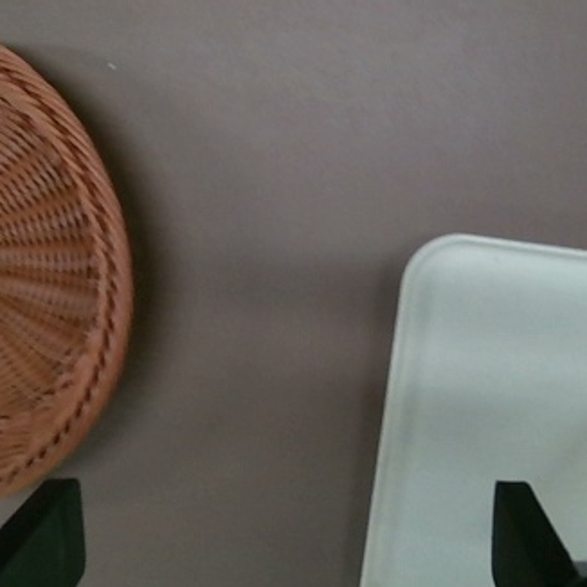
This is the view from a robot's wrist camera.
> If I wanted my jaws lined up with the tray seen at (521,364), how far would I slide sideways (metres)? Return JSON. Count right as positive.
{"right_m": 0.118}
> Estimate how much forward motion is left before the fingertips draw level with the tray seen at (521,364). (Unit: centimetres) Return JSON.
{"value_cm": 24.7}
